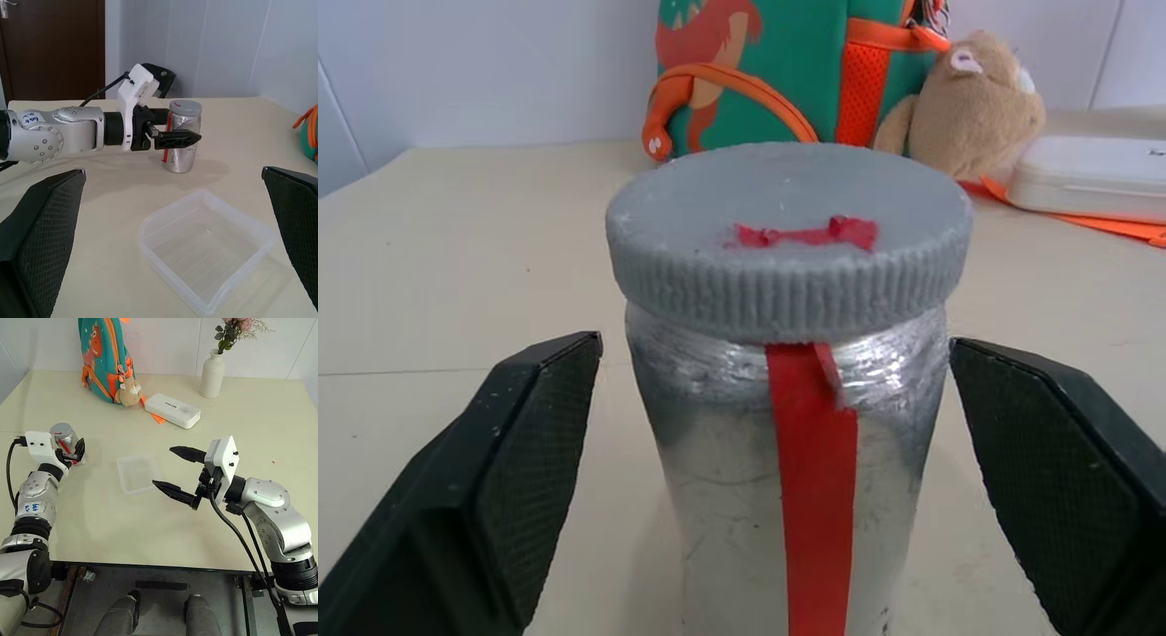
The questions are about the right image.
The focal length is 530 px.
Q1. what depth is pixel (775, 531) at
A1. 71 mm

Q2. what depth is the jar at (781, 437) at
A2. 65 mm

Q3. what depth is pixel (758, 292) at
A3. 58 mm

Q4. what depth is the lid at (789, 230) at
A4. 67 mm

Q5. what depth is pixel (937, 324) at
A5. 73 mm

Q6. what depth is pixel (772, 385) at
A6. 63 mm

